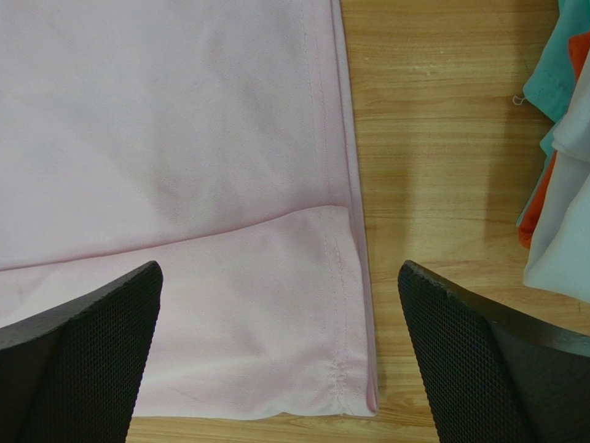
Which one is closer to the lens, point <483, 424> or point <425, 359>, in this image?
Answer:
point <483, 424>
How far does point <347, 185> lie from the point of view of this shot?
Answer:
23.5 centimetres
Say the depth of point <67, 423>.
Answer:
8.4 centimetres
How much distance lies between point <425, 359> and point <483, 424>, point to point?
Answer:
3.6 centimetres
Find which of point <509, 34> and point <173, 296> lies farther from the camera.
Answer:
point <173, 296>
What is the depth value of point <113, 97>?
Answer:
24.5 centimetres
